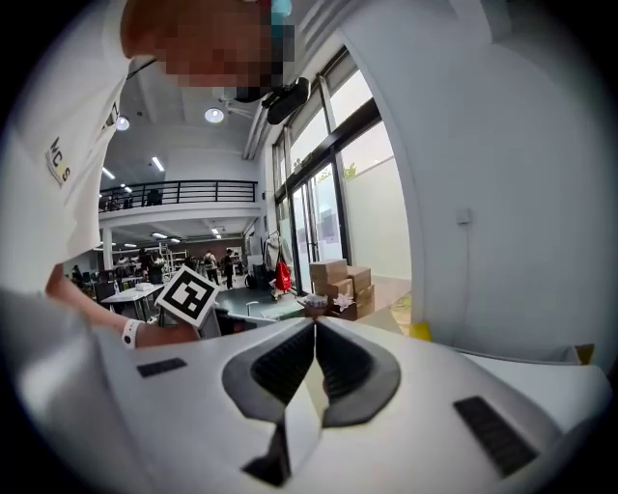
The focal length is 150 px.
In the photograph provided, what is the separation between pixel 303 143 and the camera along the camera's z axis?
273.3cm

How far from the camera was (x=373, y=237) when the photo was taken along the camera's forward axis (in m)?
1.58

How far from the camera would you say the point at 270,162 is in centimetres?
424.0

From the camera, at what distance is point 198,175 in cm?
383.2

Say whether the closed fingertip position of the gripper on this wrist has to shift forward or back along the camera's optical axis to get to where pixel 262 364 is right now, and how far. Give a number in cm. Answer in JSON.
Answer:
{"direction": "back", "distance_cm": 4.5}

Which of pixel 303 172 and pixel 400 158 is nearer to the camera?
pixel 400 158

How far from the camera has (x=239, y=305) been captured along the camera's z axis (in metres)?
2.90

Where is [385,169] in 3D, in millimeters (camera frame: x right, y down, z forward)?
(756, -790, 1340)

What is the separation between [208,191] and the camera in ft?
13.25

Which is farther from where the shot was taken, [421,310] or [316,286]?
[316,286]

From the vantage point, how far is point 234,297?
11.219 ft

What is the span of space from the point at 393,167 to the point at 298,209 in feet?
6.84

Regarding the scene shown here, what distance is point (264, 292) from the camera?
11.874ft

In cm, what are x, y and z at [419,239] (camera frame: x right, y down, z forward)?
(70.4, -3.3, 84.7)

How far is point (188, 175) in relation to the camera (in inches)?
143.70

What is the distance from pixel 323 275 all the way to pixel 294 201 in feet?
7.94

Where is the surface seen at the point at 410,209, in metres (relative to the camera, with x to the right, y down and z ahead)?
(0.666, -0.239, 0.880)

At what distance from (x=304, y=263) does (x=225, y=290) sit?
2965 mm

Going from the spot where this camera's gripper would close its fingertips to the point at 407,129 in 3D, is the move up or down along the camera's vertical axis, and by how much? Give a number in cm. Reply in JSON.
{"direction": "up", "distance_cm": 89.2}

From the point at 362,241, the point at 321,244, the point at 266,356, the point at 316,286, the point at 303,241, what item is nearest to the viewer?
the point at 266,356

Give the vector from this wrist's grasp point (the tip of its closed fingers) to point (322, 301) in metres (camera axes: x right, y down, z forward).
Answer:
(0.072, 0.384, 0.969)

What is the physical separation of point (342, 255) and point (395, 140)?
1.45m

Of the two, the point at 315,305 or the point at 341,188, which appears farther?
the point at 341,188

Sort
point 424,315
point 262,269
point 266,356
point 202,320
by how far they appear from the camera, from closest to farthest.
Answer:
point 266,356, point 202,320, point 424,315, point 262,269

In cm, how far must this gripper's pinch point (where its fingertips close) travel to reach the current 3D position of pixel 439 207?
104.0

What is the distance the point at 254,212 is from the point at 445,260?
17.055 feet

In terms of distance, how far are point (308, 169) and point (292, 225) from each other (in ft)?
4.12
